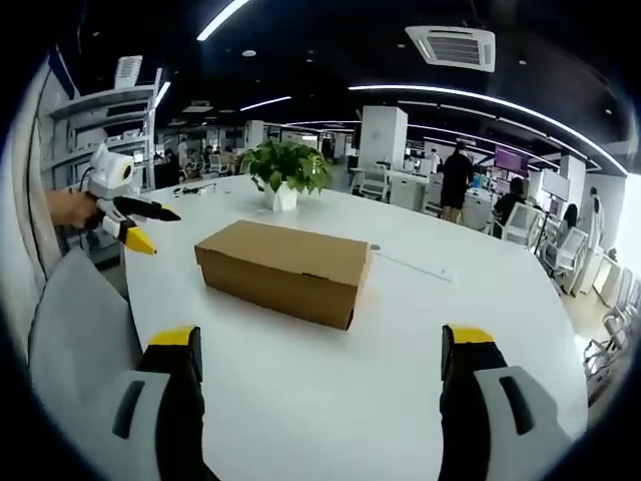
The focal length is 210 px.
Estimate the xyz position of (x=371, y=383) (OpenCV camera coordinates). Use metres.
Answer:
(0.064, 0.188, 0.218)

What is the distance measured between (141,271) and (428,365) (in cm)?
62.0

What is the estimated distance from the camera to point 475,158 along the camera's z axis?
4.497 metres

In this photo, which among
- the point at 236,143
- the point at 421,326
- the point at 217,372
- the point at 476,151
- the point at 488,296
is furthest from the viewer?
the point at 236,143

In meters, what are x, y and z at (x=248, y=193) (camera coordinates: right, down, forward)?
(-0.416, -0.249, 1.156)

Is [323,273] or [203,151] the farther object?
[203,151]

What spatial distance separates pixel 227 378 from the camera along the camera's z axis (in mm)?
206

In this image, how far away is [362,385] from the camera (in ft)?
0.708

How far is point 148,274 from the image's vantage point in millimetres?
372

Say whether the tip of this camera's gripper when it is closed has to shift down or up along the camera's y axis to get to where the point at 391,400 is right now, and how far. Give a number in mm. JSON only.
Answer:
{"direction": "down", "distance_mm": 145}

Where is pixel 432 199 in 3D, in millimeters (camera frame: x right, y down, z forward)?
(1676, -559, 2842)

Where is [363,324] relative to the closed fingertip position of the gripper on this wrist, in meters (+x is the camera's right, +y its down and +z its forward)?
(0.058, 0.088, 0.195)

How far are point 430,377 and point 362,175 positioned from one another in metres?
3.531

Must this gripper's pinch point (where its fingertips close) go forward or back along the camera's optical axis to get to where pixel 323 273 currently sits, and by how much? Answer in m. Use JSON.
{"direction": "forward", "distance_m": 0.167}

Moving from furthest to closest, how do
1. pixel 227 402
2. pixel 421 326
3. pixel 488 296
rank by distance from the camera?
pixel 488 296
pixel 421 326
pixel 227 402

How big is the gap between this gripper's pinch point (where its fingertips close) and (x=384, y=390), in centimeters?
17.3

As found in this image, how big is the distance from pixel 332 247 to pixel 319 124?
5.967 meters

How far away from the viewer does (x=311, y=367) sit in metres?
0.242

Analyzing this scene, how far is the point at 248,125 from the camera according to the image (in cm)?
523.0

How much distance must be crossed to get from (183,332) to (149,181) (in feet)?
7.574

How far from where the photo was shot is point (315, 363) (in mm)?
249

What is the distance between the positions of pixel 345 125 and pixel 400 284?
5.845m

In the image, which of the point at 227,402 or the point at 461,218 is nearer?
the point at 227,402

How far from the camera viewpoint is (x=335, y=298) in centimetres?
28.9

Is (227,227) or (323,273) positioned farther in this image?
(227,227)

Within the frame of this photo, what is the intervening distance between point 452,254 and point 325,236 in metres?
0.451

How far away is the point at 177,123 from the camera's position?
4.584m
